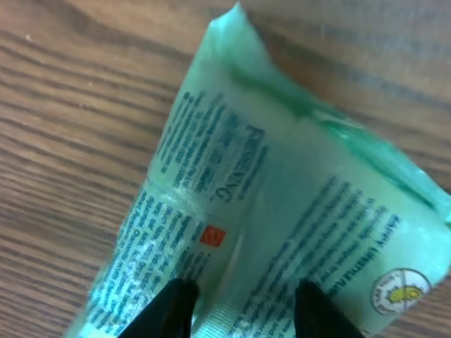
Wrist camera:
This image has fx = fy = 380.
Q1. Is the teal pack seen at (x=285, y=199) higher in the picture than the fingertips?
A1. Yep

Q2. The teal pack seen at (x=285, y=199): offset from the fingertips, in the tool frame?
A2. 0.9 centimetres to the right, 2.6 centimetres up and 0.6 centimetres forward

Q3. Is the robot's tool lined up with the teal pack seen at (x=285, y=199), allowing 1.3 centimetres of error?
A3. Nope

